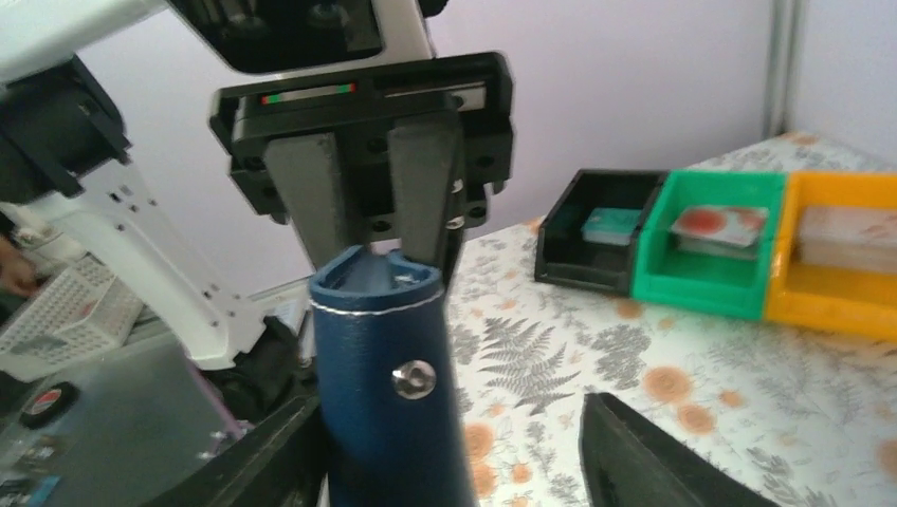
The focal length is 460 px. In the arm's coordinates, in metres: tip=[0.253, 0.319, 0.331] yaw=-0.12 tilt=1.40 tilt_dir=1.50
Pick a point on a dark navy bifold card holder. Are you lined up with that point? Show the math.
Dark navy bifold card holder: at (386, 391)
Spot straight below the gripper: (459, 418)
Offset right in the image: about -0.006 m
Offset up in the image: about -0.009 m (measured in the arm's xy plane; from this camera angle, the point appears above the landing spot)
Image right, in the arm's axes = (cos(yaw), sin(yaw)) = (cos(-0.12), sin(-0.12)) = (0.993, -0.120)
Image up, in the arm's axes = (-sin(yaw), cos(yaw)) = (0.120, 0.993)
Move = offset right * image right + offset up * image up = -0.006 * (0.993, -0.120) + (-0.009) * (0.120, 0.993) = (-0.007, -0.008) m
Goal = tip + move = (0.253, 0.319) + (-0.007, -0.008) = (0.246, 0.311) m
Length of the move = sqrt((-0.007)^2 + (-0.008)^2) = 0.011 m
Lined up (within 0.02 m)? 0.011 < 0.02, so yes
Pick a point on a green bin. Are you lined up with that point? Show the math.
Green bin: at (698, 285)
Spot straight below the gripper: (459, 418)
Offset right in the image: about 0.172 m
Offset up in the image: about 0.305 m
Image right, in the arm's axes = (cos(yaw), sin(yaw)) = (cos(-0.12), sin(-0.12)) = (0.993, -0.120)
Image up, in the arm's axes = (-sin(yaw), cos(yaw)) = (0.120, 0.993)
Move = offset right * image right + offset up * image up = 0.172 * (0.993, -0.120) + 0.305 * (0.120, 0.993) = (0.207, 0.282) m
Goal = tip + move = (0.253, 0.319) + (0.207, 0.282) = (0.460, 0.601) m
Length of the move = sqrt(0.207^2 + 0.282^2) = 0.350 m
Lined up (within 0.02 m)? 0.350 >= 0.02, so no
